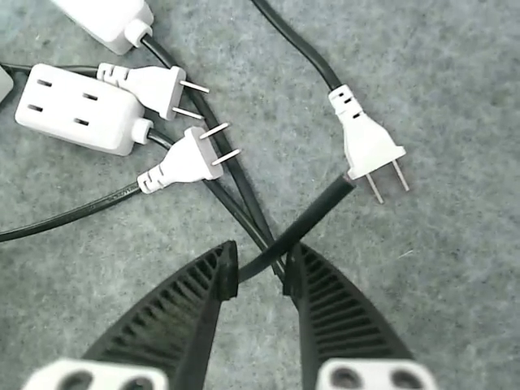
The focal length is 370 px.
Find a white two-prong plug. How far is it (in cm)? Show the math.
Pixel: (192, 160)
Opposite edges: (182, 138), (191, 182)
Size in the image = √((191 - 182)² + (182 - 138)²) = 45 px
Physical size ≈ 2.0 cm
Depth = focal length · physical size / size in the image = 370 · 2.0 / 45 = 16.4 cm
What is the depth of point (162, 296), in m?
0.101
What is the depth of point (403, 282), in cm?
15.8
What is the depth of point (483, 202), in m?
0.158
